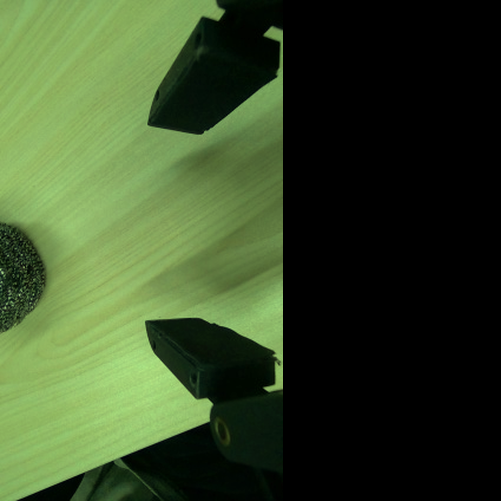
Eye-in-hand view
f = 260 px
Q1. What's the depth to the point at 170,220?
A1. around 12.5 centimeters

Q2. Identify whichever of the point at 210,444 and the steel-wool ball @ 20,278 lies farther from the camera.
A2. the point at 210,444

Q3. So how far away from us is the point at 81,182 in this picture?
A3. around 13.5 centimeters

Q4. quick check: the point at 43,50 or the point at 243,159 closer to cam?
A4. the point at 243,159

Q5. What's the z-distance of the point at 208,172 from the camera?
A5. around 11.9 centimeters

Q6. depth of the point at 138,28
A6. around 12.3 centimeters

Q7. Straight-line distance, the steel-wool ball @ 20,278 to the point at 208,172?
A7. around 10.3 centimeters

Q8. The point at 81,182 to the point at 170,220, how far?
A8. around 5.1 centimeters

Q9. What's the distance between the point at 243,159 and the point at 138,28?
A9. around 8.2 centimeters

